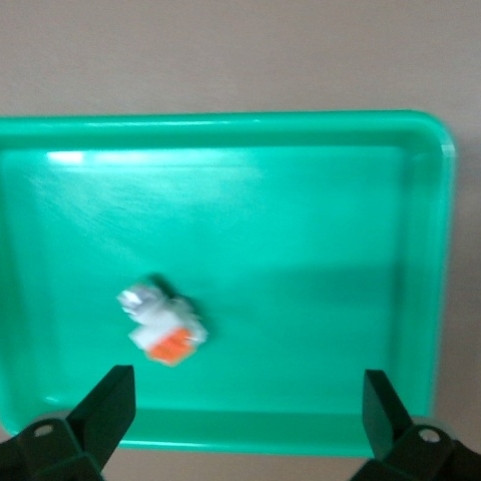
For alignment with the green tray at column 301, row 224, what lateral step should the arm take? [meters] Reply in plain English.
The side offset from the fingertips to the green tray at column 301, row 224 works out to 0.030 m right.
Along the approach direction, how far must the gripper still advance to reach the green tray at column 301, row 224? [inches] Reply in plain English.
The axial distance from the jaws to the green tray at column 301, row 224 is 4.9 in.
